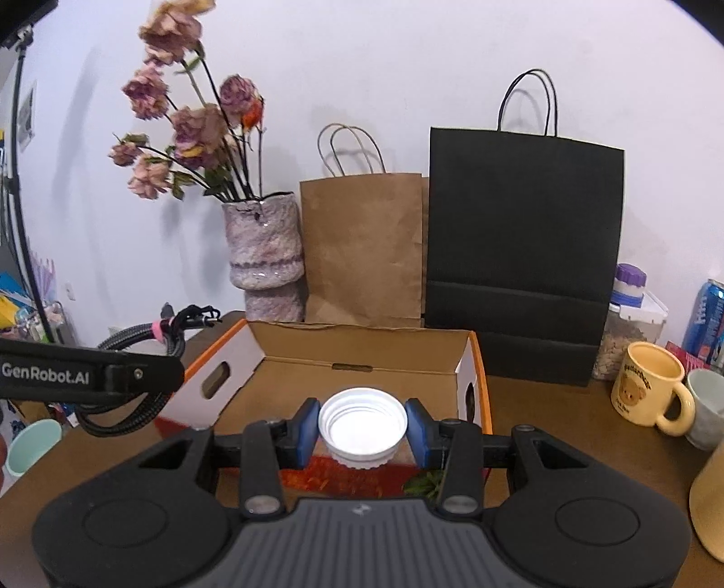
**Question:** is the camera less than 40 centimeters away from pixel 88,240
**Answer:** No

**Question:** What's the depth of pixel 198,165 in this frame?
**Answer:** 39.7 centimeters

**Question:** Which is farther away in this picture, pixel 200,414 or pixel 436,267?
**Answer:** Pixel 436,267

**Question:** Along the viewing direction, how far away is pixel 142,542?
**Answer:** 3.8 centimeters

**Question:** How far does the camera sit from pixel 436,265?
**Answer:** 42.5 centimeters

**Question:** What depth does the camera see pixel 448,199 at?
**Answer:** 38.7 centimeters

